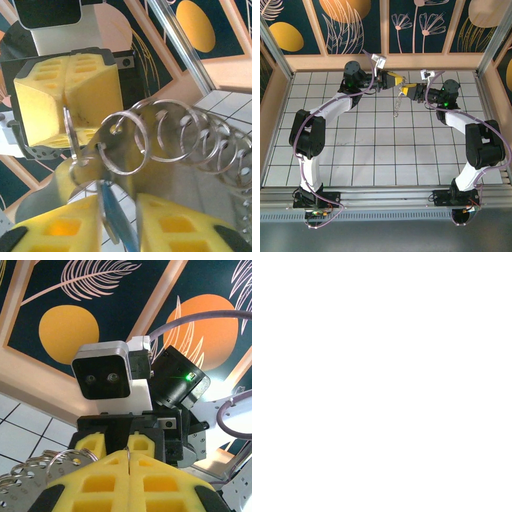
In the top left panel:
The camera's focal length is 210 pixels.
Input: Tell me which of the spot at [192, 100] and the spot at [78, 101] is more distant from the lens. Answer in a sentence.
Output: Between the spot at [192, 100] and the spot at [78, 101], the more distant from the lens is the spot at [192, 100].
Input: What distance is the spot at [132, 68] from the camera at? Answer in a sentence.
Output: The spot at [132, 68] has a depth from the camera of 167 mm.
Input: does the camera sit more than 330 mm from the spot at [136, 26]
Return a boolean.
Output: True
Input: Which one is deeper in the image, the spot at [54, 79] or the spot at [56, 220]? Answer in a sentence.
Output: Of the spot at [56, 220] and the spot at [54, 79], the more remote from the camera is the spot at [54, 79].
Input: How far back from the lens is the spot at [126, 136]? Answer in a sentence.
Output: The z-distance from the camera to the spot at [126, 136] is 94 mm.
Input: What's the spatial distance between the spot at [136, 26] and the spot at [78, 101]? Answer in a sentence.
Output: The distance of the spot at [136, 26] from the spot at [78, 101] is about 737 mm.
